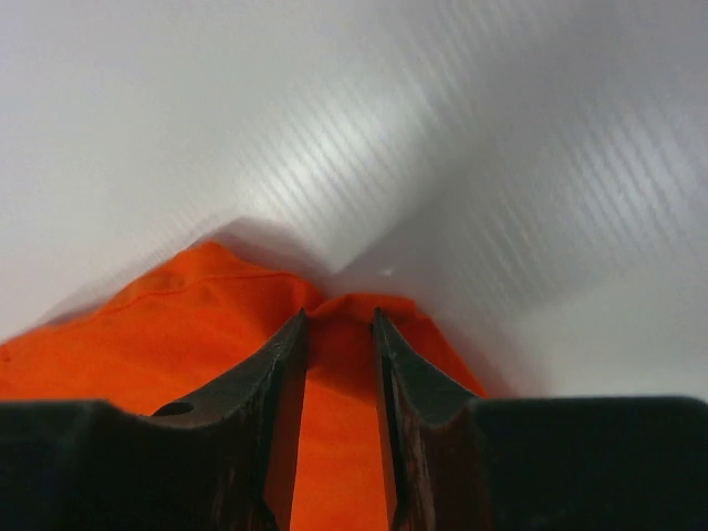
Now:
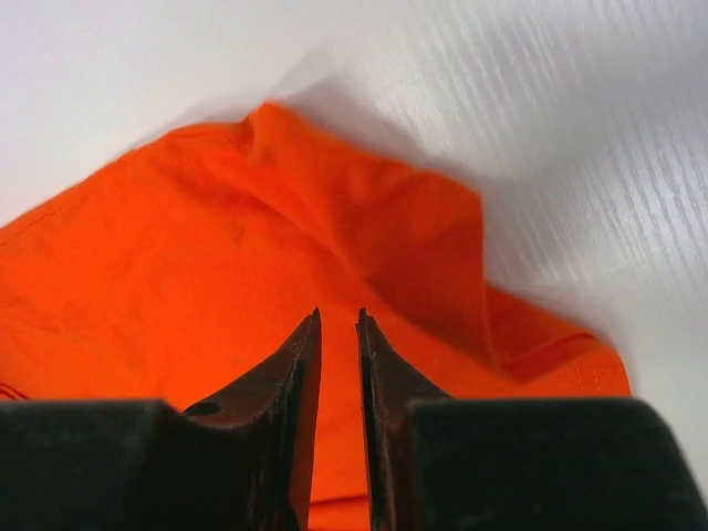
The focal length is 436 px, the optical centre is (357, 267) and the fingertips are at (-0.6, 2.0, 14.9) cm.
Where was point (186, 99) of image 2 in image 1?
[121, 255]
